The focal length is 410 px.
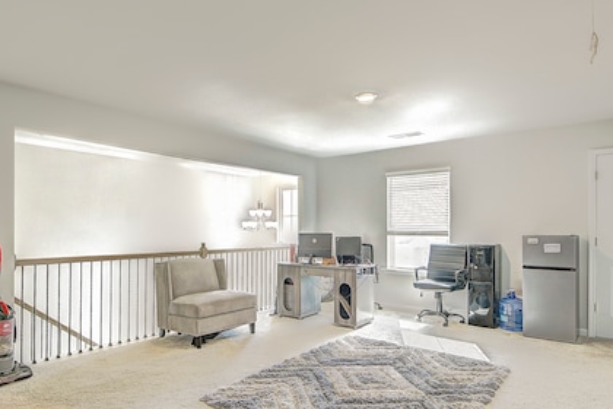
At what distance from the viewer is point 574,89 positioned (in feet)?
13.3

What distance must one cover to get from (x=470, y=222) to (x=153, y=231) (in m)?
5.04

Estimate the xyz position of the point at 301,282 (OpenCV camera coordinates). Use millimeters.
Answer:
(-100, 1152, 5939)

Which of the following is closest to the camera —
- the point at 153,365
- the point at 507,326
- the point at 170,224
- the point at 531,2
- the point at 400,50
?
the point at 531,2

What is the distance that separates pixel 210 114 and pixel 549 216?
4.35 m

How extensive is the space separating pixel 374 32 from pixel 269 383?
2.70 meters

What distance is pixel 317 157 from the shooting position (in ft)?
23.9

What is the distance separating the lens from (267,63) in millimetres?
3185

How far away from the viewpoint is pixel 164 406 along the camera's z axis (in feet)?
9.05

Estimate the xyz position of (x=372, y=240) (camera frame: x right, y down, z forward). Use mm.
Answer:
(1046, 599, 6776)

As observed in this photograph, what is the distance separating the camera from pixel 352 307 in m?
5.32

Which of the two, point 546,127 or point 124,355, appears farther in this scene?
point 546,127

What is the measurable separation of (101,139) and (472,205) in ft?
15.8

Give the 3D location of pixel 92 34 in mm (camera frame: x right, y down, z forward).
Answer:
(-1417, -1115, 2628)

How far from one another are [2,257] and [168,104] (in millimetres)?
2079

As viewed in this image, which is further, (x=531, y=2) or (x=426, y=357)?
(x=426, y=357)

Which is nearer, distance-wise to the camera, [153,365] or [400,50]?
[400,50]

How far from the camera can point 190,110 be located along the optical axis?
4.31 m

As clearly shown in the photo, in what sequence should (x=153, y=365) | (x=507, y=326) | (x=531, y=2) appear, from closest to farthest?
(x=531, y=2) < (x=153, y=365) < (x=507, y=326)

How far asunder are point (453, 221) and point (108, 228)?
5266mm

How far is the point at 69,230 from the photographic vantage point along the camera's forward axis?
5.78 m

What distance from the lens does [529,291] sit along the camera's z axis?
16.8 feet

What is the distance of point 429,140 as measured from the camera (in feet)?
20.1
